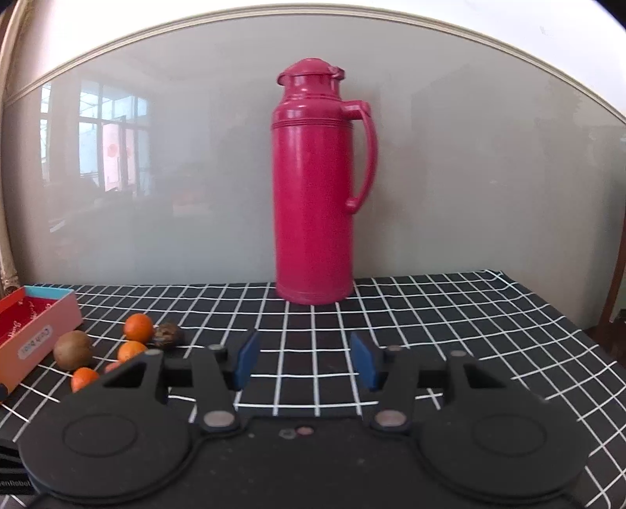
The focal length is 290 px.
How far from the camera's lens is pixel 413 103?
0.478 metres

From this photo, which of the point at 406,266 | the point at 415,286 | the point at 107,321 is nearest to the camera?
the point at 107,321

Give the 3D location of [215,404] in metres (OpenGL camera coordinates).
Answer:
(-0.021, -0.032, -0.060)

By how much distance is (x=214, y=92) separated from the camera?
46.3 centimetres

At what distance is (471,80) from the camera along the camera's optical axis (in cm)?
45.6

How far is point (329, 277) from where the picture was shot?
45.7 cm

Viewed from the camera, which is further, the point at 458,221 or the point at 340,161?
the point at 458,221

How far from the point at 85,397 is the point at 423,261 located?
0.607 meters

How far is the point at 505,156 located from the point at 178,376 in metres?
0.705

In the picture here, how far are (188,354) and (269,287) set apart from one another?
224 mm

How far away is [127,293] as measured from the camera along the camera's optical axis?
0.496 metres

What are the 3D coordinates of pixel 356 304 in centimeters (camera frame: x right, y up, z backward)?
(8.0, -6.2, -46.2)

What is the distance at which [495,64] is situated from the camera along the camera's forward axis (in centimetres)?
43.7

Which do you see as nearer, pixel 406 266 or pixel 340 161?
pixel 340 161

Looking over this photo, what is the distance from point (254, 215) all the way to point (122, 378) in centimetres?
49.1

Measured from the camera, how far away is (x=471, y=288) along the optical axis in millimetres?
496

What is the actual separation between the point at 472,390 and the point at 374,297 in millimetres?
429

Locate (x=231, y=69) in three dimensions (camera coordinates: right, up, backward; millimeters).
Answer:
(-143, 372, -450)

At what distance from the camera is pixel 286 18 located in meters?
0.416

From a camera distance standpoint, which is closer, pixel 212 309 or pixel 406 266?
pixel 212 309

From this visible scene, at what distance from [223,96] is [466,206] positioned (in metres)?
0.535

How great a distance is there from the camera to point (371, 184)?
412mm

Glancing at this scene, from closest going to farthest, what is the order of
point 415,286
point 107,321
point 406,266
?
point 107,321, point 415,286, point 406,266
